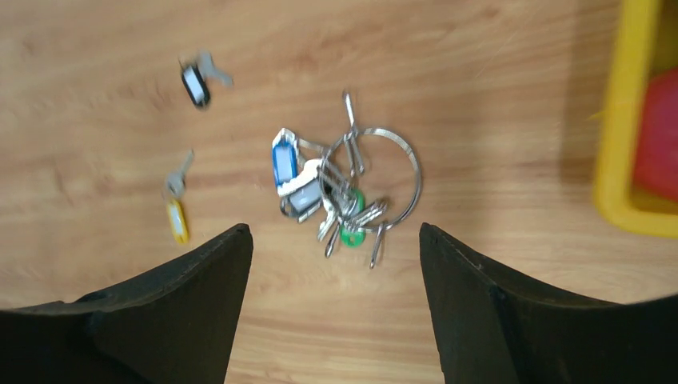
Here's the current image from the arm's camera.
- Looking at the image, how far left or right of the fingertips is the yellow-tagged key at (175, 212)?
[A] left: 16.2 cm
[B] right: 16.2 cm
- [A] left: 16.2 cm
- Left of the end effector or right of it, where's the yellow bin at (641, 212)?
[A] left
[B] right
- [B] right
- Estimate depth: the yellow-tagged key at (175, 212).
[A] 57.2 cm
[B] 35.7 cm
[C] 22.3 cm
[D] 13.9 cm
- [B] 35.7 cm
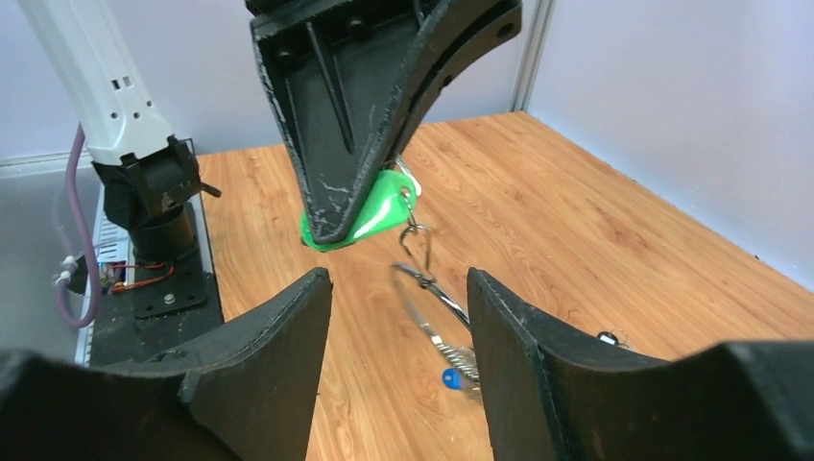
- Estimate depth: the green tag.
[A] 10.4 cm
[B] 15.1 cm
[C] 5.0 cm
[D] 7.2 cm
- [B] 15.1 cm
